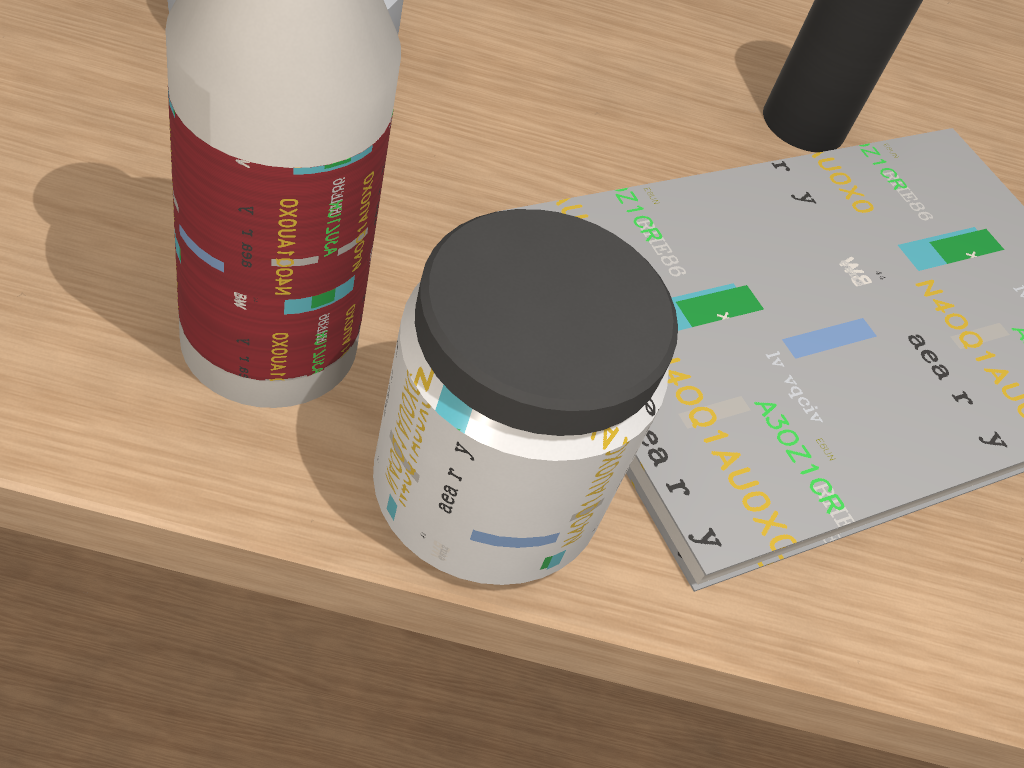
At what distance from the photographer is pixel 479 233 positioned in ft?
1.012

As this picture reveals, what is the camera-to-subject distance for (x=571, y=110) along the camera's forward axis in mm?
503

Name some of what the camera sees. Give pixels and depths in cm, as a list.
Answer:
- book [826, 344]: 43.0 cm

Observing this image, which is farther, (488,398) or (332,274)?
(332,274)

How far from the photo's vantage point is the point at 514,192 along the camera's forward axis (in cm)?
46.3

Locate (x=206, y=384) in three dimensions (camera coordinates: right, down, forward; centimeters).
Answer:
(-10.1, 0.0, 37.5)

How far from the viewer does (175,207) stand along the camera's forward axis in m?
0.329

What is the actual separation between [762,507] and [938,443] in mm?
81

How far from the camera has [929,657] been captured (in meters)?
0.369

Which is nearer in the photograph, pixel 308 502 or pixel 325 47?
pixel 325 47

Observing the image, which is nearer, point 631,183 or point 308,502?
point 308,502

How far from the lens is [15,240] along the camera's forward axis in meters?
0.397

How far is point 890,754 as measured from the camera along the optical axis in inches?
40.71

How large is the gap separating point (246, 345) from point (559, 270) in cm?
10.7

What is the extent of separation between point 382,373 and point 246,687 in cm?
64.0

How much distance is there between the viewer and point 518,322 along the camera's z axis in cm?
29.2

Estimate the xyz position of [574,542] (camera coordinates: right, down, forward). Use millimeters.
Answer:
(19, 48, 341)

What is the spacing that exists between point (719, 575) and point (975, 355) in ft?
0.506
